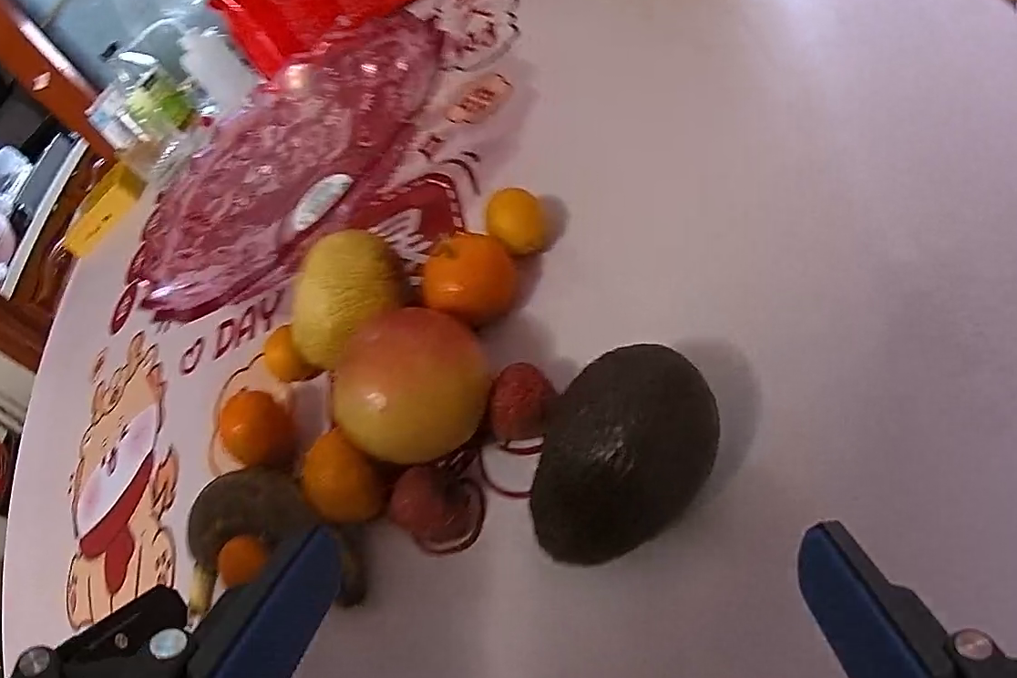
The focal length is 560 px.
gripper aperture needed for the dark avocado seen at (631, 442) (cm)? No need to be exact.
Around 5 centimetres.
